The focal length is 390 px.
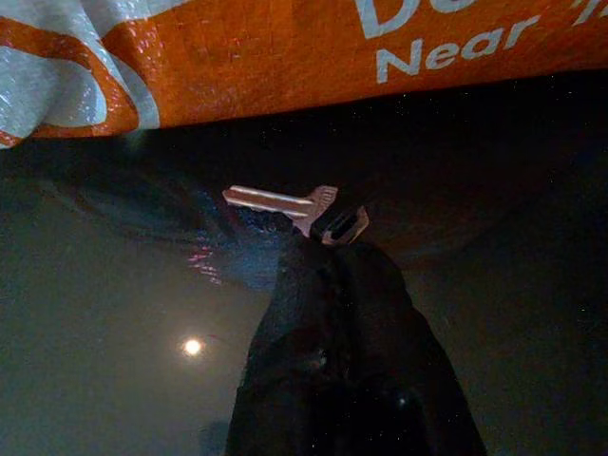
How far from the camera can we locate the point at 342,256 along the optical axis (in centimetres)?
8.2

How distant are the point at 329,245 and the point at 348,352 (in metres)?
0.037

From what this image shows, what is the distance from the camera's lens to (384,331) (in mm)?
63

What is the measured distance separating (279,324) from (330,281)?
0.044 feet

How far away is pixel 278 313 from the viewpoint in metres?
0.066

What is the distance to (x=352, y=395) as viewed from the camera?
0.059 metres

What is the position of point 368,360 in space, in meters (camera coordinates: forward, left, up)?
(0.060, -0.010, -0.021)

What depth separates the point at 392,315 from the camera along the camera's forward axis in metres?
0.066

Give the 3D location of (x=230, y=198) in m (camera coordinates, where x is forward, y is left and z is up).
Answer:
(0.114, 0.022, 0.008)

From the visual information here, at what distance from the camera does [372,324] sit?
0.064 m

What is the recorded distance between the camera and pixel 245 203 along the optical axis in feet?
0.385

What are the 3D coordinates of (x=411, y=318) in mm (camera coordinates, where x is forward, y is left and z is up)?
(67, -19, -16)

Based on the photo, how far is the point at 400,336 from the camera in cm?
6.2

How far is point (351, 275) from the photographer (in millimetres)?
74

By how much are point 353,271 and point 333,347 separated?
2.0 cm
